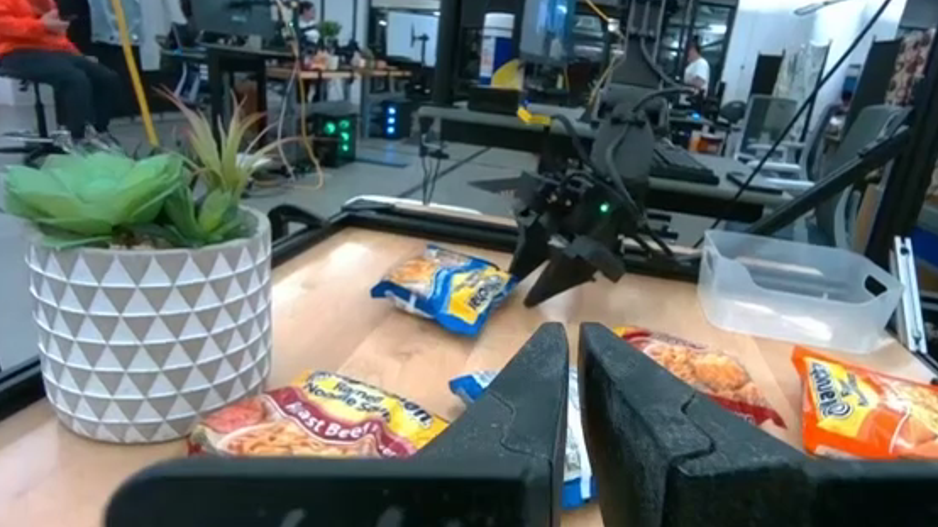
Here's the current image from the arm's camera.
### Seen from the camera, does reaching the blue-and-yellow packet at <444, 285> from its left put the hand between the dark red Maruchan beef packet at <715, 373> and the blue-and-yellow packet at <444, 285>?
No.

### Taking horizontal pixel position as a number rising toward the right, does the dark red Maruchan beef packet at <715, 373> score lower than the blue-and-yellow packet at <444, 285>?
No.

